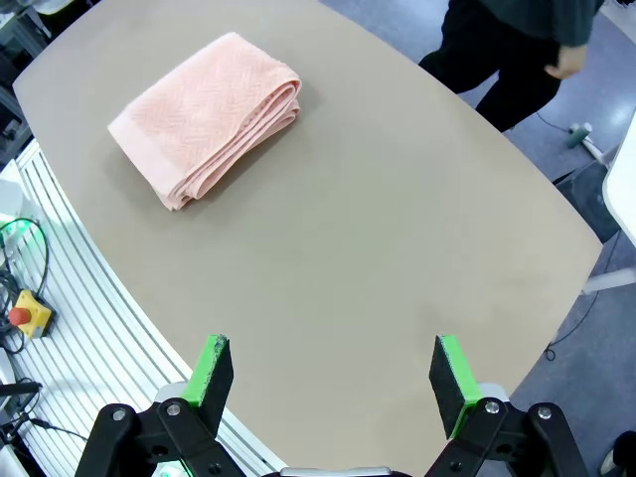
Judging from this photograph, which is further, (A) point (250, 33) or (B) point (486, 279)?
(A) point (250, 33)

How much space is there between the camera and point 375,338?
0.469 m

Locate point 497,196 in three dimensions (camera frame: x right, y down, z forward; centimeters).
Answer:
(27.8, -7.6, 51.3)

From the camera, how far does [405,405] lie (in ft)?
1.467

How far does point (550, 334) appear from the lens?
466 mm

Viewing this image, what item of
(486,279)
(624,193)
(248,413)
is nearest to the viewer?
(248,413)

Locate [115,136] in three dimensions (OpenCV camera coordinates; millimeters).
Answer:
(-304, -162, 463)

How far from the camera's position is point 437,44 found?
1645 mm

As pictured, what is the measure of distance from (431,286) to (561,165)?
151.1 cm

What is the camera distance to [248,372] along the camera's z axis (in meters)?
0.460

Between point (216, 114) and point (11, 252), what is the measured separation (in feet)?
2.155

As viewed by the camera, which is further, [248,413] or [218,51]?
[218,51]

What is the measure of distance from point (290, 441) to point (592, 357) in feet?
5.040

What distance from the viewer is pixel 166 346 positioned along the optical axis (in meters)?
0.612

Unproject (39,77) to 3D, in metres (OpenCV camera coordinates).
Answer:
(-0.654, -0.393, 0.592)

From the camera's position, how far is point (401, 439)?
436 millimetres

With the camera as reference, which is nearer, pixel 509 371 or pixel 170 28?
pixel 509 371

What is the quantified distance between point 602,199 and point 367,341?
113.7cm

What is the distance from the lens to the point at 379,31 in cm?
166.7

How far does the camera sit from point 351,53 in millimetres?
574

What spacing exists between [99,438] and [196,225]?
453mm

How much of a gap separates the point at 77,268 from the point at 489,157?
0.821 metres

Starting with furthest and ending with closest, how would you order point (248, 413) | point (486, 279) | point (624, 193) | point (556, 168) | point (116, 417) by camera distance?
point (556, 168) > point (624, 193) > point (486, 279) > point (248, 413) > point (116, 417)
